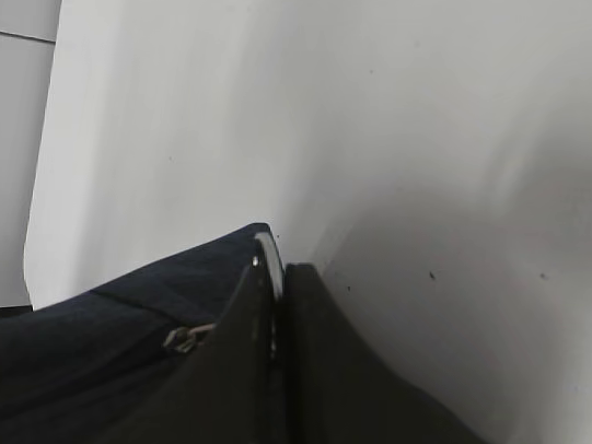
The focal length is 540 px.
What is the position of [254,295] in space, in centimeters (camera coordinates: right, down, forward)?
(-0.8, 1.4, 10.0)

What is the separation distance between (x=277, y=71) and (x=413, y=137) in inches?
3.71

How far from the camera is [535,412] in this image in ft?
0.515

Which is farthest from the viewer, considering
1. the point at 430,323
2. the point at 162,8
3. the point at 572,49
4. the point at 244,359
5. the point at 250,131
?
the point at 162,8

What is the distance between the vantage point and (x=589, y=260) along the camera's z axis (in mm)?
144

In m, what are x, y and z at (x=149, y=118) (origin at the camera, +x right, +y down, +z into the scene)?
(-0.105, -0.074, 0.379)

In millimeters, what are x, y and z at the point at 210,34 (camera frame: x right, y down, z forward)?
(-50, -110, 308)

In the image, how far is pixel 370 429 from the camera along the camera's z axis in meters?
0.065

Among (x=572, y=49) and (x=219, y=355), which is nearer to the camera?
(x=219, y=355)

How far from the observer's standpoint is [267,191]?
261 millimetres

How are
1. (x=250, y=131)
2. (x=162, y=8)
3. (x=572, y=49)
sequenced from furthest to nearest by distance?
(x=162, y=8), (x=250, y=131), (x=572, y=49)

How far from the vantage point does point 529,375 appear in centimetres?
15.8

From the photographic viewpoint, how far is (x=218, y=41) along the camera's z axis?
0.989 ft

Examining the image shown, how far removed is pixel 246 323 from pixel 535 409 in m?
0.106

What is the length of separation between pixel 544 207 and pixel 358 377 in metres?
0.101

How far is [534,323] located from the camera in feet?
0.514

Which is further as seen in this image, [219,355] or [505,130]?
[505,130]

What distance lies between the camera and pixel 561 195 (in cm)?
14.9

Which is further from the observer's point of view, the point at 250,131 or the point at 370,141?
the point at 250,131

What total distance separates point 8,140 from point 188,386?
0.789 m

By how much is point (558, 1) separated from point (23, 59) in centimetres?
72.1

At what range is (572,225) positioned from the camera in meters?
0.147

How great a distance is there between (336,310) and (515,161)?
0.299 feet
